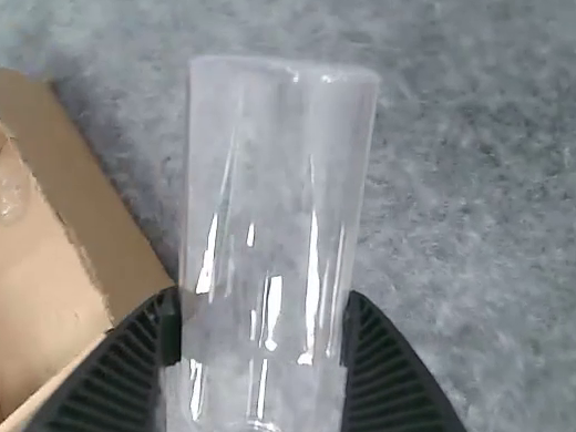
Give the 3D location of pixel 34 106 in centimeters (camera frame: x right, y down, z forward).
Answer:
(-12.6, -5.4, 24.9)

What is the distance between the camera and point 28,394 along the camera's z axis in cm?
28.0

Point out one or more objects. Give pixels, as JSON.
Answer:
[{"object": "uncapped bottle", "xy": [279, 171]}]

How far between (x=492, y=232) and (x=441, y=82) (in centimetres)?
5.9

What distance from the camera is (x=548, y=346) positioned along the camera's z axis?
173mm

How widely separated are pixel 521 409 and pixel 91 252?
0.565 ft

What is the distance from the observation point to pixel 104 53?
0.868ft

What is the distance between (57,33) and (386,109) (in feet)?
0.643

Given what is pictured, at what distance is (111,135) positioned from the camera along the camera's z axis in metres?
0.261

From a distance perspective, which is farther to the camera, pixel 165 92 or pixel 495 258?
pixel 165 92

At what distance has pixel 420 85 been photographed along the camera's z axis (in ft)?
0.638

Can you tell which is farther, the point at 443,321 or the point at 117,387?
the point at 443,321

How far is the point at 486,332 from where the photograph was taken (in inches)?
7.14

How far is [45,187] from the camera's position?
21.0 centimetres

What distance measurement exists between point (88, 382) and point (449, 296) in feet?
0.447

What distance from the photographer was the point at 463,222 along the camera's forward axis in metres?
0.186

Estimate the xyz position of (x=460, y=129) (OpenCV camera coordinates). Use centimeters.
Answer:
(6.4, -3.2, 18.8)

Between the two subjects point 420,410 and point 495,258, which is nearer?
point 420,410
